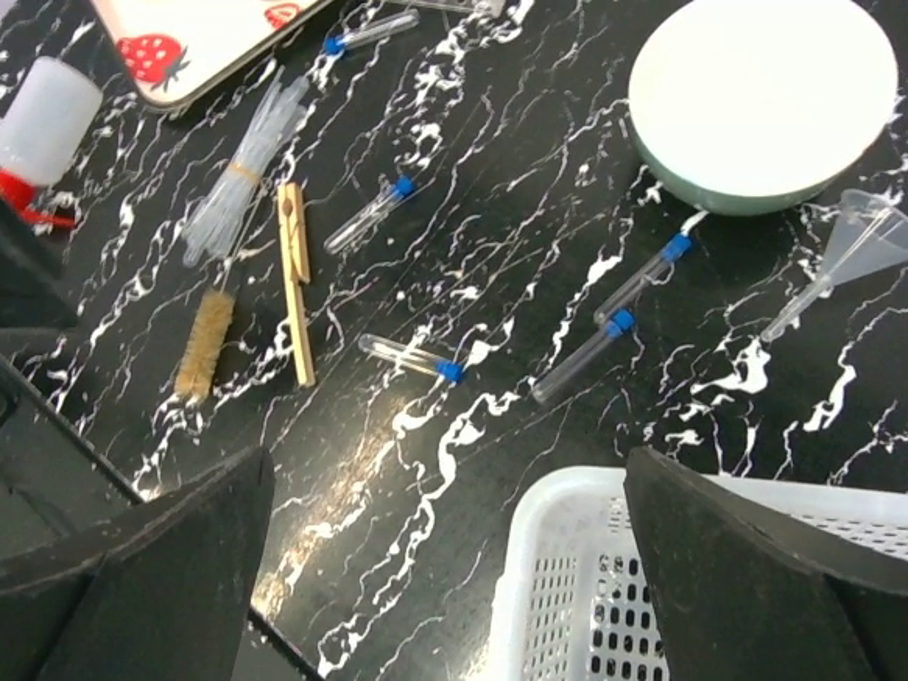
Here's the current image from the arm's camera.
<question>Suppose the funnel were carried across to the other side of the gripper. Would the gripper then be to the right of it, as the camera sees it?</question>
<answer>yes</answer>
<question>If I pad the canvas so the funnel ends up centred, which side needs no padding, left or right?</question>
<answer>left</answer>
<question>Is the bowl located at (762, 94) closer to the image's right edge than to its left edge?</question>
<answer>yes</answer>
